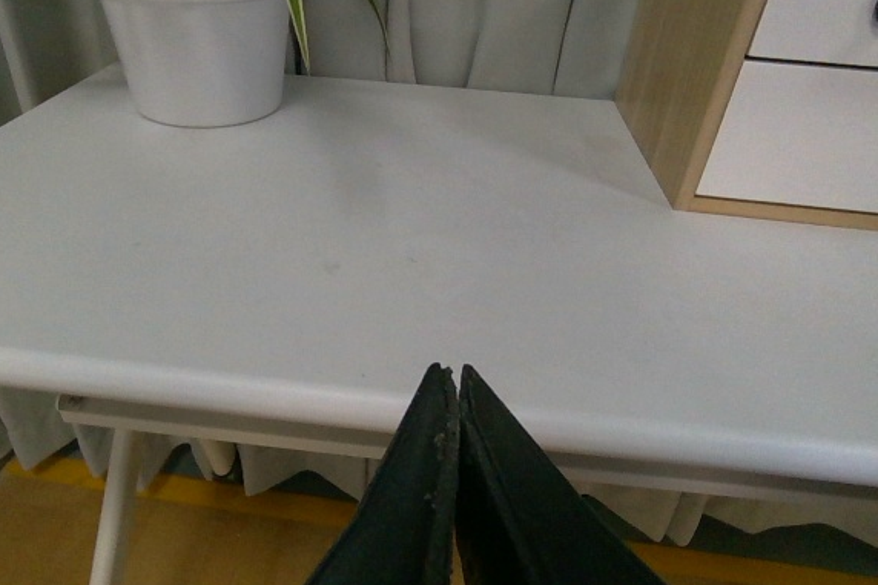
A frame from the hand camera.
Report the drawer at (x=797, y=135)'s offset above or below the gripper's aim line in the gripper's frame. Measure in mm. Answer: down: 61 millimetres
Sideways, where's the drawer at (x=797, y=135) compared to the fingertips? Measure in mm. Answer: right: 279 millimetres
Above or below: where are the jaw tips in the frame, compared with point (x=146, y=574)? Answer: above
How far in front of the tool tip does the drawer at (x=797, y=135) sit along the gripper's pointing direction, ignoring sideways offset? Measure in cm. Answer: 33.7 centimetres
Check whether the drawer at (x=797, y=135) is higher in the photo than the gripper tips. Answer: yes
